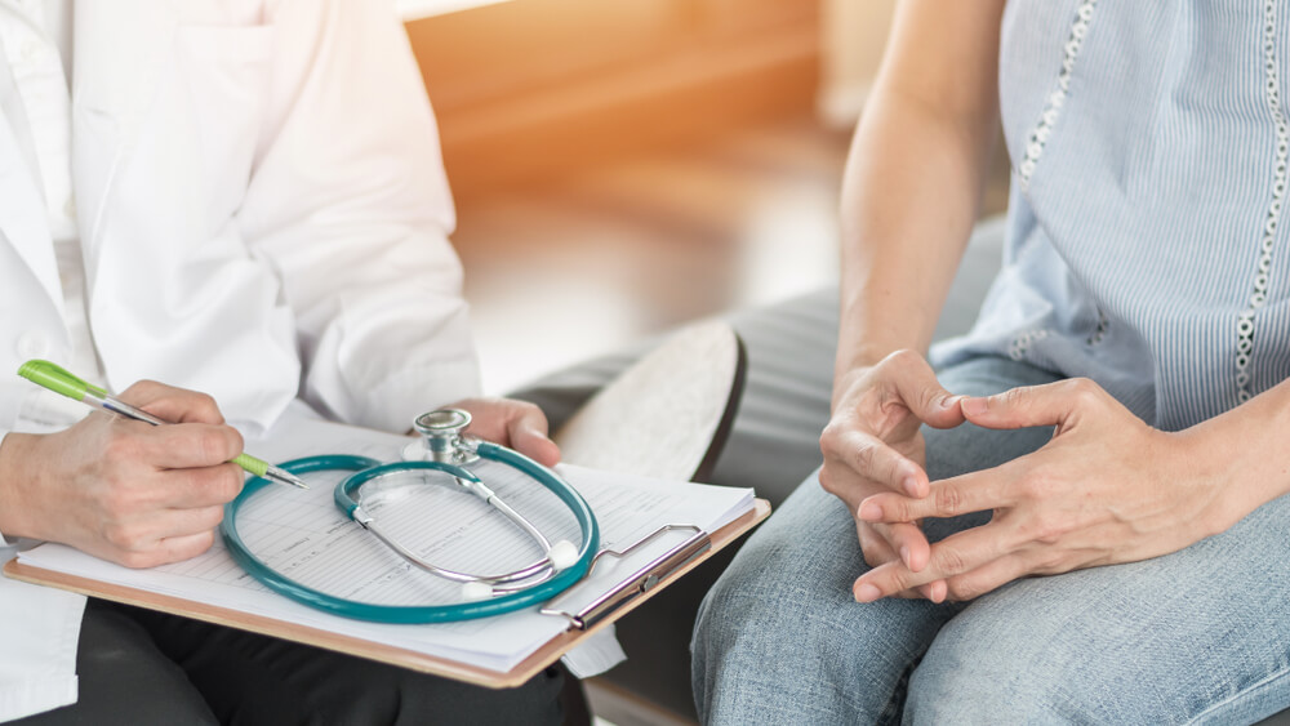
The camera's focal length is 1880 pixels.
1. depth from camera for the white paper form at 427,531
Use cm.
Roughly 86.4 cm from the viewpoint.
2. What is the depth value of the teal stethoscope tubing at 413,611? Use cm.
Close to 77.7 cm.
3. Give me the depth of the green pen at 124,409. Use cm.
Maybe 85.0 cm.
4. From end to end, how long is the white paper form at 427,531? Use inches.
Roughly 13.0 in at its longest.
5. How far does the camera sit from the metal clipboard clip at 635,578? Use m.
That's 0.811 m.
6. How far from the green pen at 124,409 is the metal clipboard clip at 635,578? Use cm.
That's roughly 24.5 cm.
